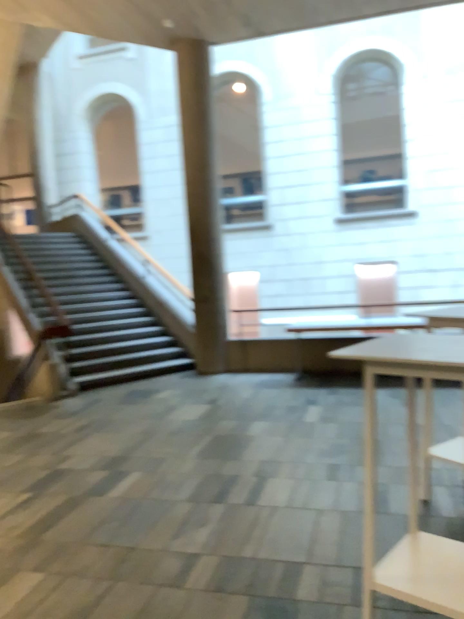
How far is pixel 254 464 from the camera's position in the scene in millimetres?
3994

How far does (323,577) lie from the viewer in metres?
2.51

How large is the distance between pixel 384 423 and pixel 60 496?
2706 mm

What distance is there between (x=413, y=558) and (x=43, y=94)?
3.43 metres

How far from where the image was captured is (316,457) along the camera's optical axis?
4066 mm

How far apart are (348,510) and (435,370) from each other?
1709 millimetres

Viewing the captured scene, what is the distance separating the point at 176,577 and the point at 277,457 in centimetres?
166

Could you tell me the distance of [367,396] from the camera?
1.98m

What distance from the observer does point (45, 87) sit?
3.48m

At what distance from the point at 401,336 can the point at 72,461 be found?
127 inches

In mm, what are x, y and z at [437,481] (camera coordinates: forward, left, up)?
(3254, -1275, -1081)

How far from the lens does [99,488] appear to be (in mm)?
3734

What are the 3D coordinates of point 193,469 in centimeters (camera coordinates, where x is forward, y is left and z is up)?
(397, 30, -123)

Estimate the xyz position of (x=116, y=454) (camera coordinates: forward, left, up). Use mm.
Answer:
(4398, 986, -1237)

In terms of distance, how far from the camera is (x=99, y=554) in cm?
285

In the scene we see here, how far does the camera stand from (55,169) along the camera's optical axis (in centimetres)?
331

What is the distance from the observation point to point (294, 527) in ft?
9.85
